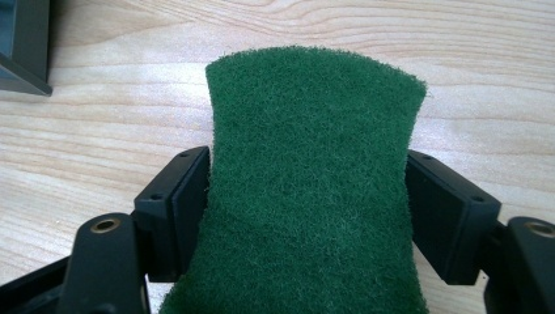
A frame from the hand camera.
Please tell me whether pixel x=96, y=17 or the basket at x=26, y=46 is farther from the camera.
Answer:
Between pixel x=96, y=17 and the basket at x=26, y=46, the more distant from the lens is pixel x=96, y=17.
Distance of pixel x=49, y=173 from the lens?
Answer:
Seen from the camera, pixel x=49, y=173 lies at a depth of 4.6 in.
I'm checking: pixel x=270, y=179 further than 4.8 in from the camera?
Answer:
No.
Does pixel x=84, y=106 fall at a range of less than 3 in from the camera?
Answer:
No.
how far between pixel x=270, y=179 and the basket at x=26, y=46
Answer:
Pixel x=270, y=179 and the basket at x=26, y=46 are 4.7 in apart.
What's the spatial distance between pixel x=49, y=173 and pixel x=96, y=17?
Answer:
Straight-line distance, pixel x=49, y=173 to pixel x=96, y=17: 3.1 in.
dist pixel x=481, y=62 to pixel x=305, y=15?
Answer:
From pixel x=481, y=62 to pixel x=305, y=15 it is 3.3 in.
